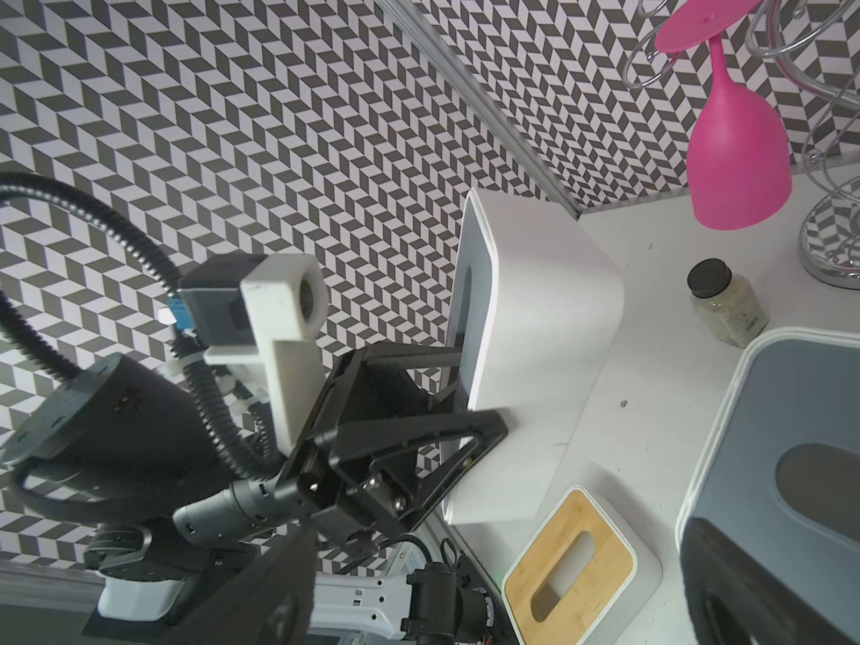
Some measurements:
L/R of the jar w.r.t. gripper	right
the jar distance along gripper axis	32.2cm
